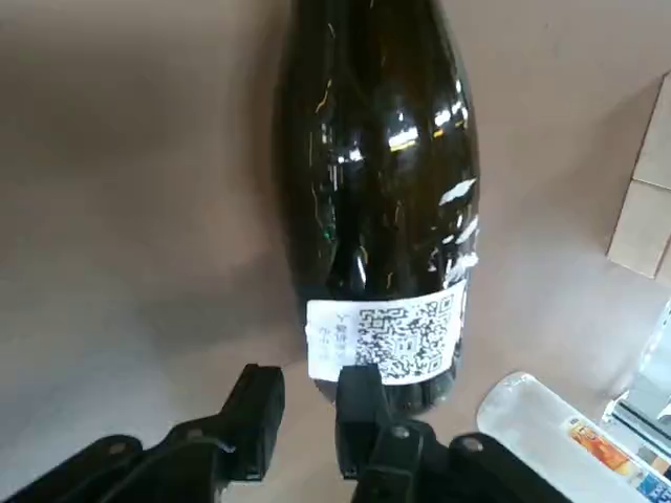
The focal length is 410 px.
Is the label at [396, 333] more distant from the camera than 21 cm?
no
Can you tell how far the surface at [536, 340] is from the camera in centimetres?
45.2
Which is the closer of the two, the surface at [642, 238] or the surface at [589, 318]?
surface at [642, 238]
